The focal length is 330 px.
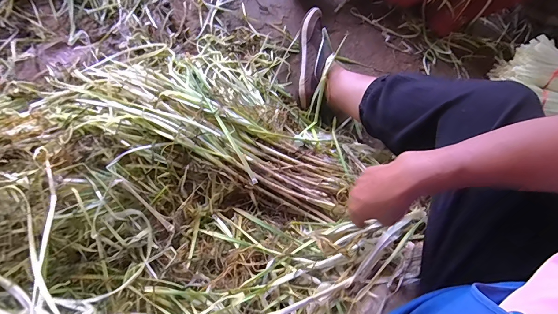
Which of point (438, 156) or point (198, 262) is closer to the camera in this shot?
point (438, 156)

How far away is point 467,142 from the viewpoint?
36.5 cm

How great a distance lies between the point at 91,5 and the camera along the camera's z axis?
888 mm

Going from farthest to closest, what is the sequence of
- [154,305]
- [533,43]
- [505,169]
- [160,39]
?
1. [160,39]
2. [533,43]
3. [154,305]
4. [505,169]

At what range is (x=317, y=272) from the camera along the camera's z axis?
0.506 metres

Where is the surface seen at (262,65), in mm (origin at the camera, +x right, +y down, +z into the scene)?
(-40, -231, 836)

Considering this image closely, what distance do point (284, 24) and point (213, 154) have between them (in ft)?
1.559

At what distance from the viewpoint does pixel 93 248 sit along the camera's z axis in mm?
596

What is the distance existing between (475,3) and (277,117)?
618 mm

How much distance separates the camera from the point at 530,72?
0.655 metres

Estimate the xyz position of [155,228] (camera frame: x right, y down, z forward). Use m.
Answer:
(-0.218, 0.127, 0.600)

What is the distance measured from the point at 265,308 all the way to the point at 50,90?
68.3 centimetres

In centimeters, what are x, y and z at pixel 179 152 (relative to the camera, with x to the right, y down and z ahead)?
(-18.4, -0.8, 62.5)

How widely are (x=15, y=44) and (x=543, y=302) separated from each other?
1.073 m

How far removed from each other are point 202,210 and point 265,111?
0.236 m

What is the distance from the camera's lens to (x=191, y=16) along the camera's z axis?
898 mm

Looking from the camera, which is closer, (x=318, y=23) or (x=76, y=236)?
(x=76, y=236)

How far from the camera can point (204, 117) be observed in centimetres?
63.4

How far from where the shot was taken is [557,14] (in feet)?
2.981

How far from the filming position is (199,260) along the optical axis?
56.3cm

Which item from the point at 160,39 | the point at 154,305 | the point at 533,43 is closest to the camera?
the point at 154,305

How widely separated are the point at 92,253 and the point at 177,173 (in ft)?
0.646

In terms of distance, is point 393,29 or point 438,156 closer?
point 438,156
